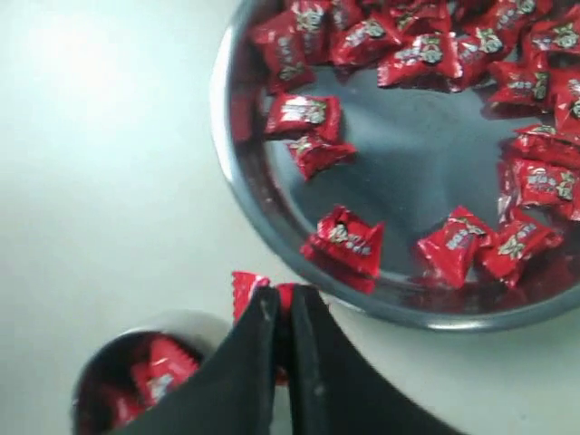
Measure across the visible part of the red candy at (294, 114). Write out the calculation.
True span ≈ 4.1 cm
Opposite edges: (270, 111), (339, 120)
Span in the image = √((339 - 270)² + (120 - 111)²) = 70 px
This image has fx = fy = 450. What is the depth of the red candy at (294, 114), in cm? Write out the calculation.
Distance from the camera = focal length · true span / span in the image = 450 · 4.1 / 70 = 26.4 cm
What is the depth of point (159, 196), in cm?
26.9
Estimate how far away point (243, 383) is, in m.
0.072
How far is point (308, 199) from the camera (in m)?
0.258
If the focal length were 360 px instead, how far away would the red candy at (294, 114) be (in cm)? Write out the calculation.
Distance from the camera = focal length · true span / span in the image = 360 · 4.1 / 70 = 21.1 cm
